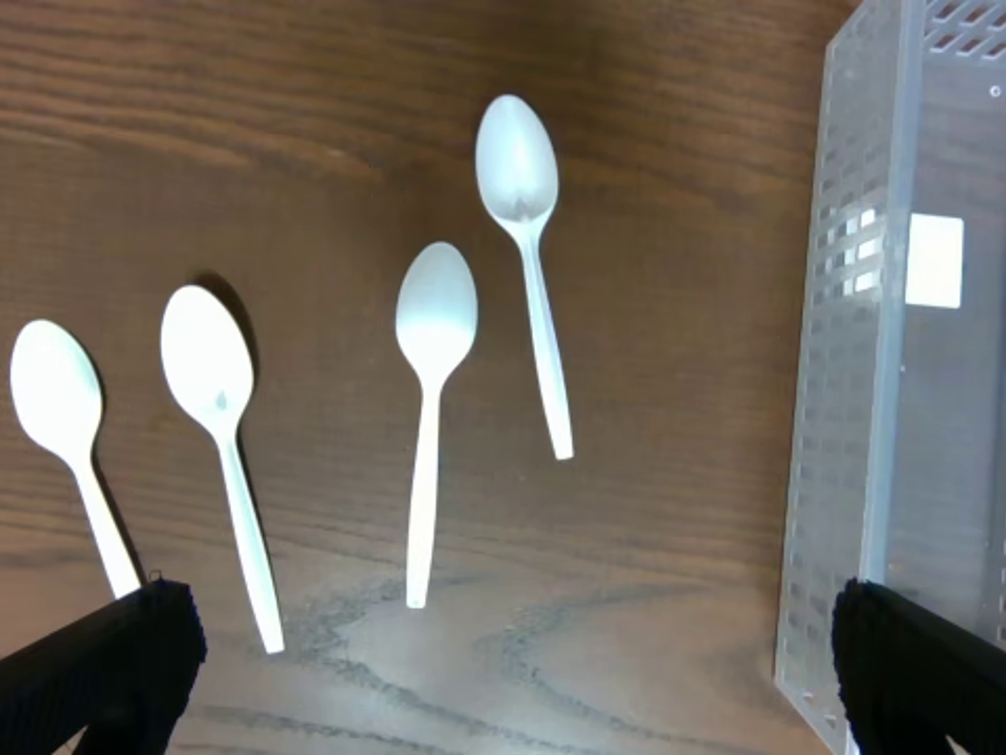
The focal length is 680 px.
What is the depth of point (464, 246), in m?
0.322
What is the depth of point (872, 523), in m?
0.242
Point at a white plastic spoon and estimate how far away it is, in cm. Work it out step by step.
Location: (206, 359)
Edges: (187, 286), (278, 650)
Apparent size = √((278 − 187)² + (650 − 286)²) = 375 px
Physical size ≈ 17.0 cm
Depth = focal length × physical size ÷ apparent size = 680 × 17.0 ÷ 375 = 30.8 cm
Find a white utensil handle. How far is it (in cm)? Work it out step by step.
Location: (258, 577)
Edges: (228, 441), (274, 650)
Apparent size = √((274 − 228)² + (650 − 441)²) = 214 px
Physical size ≈ 9.8 cm
Depth = focal length × physical size ÷ apparent size = 680 × 9.8 ÷ 214 = 31.1 cm
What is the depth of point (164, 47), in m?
0.317
